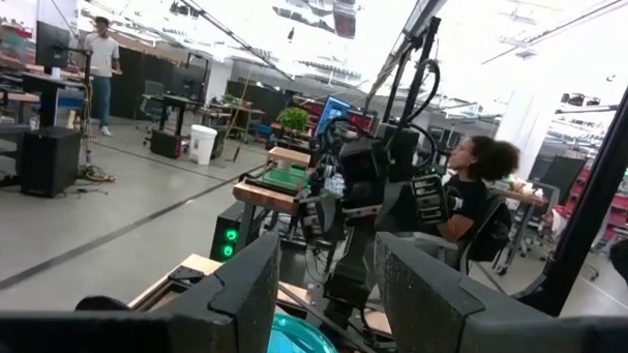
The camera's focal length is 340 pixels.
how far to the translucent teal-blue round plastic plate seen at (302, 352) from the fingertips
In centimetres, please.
Approx. 36.7 cm.

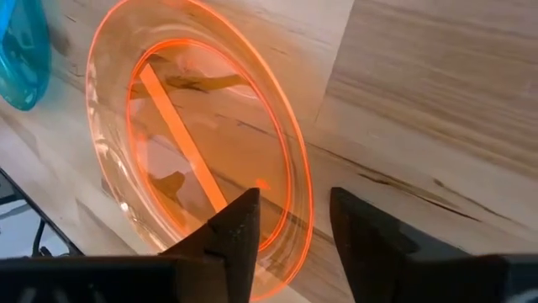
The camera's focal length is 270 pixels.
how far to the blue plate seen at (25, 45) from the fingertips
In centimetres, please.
Approx. 23.5 cm.

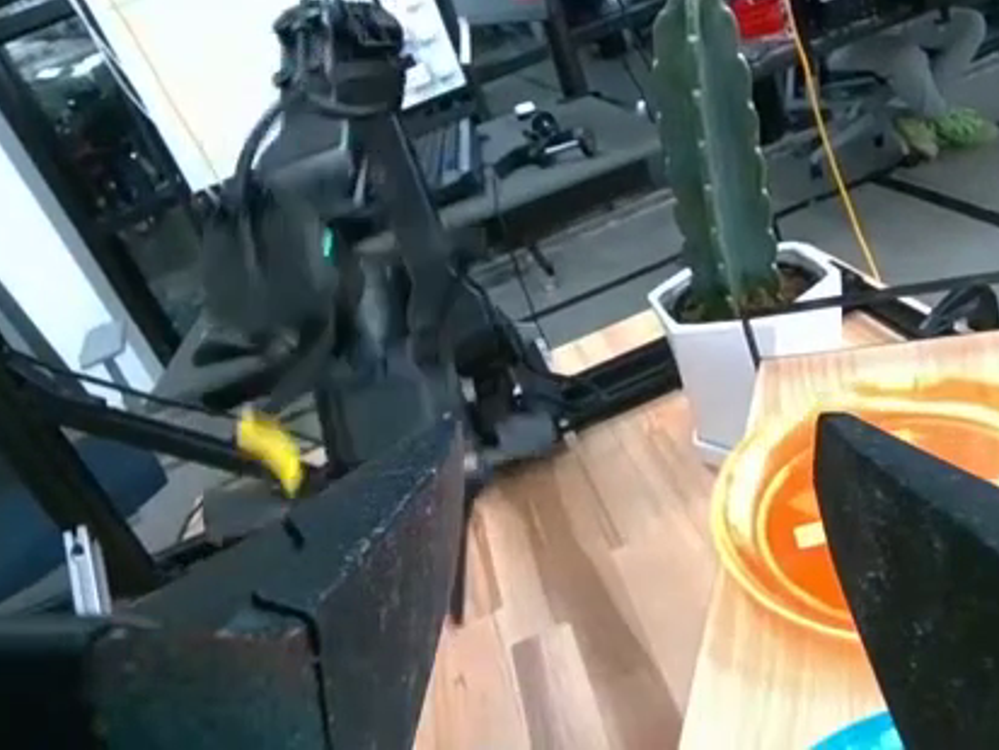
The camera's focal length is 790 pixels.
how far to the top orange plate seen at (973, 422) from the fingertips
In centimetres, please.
Approx. 30.6 cm.

